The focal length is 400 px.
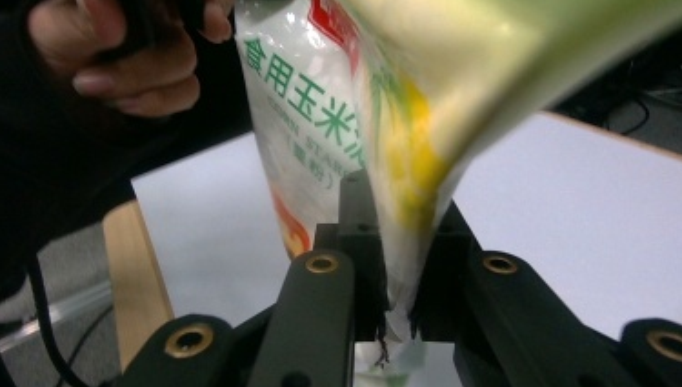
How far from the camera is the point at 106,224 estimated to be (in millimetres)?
508

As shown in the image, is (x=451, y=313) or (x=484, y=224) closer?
(x=451, y=313)

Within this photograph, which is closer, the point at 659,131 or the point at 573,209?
the point at 573,209

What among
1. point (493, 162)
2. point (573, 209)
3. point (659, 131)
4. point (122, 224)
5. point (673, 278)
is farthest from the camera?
point (659, 131)

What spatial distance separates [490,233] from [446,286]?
316mm

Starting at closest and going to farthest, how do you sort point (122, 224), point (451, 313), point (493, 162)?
point (451, 313)
point (493, 162)
point (122, 224)

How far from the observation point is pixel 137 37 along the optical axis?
6.20 inches

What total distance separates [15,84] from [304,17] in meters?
0.162

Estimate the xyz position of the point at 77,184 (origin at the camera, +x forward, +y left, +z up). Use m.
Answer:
(0.228, 0.151, 0.005)

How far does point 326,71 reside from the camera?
10.1cm

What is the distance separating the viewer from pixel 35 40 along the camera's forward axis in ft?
0.556

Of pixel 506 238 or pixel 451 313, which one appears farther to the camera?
pixel 506 238

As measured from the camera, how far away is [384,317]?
0.272ft

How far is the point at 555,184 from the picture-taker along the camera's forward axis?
408 millimetres

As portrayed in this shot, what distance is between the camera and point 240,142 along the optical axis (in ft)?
1.998

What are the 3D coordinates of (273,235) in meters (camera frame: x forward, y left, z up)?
(0.423, 0.071, -0.044)

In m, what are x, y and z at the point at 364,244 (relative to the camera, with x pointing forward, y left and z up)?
(0.078, -0.005, -0.010)

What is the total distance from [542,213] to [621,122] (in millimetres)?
1606

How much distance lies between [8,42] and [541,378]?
0.753 feet

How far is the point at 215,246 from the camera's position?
0.426 meters

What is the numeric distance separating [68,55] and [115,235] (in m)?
0.365

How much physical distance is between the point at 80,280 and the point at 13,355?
11.14 inches

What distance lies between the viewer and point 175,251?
43.0 cm
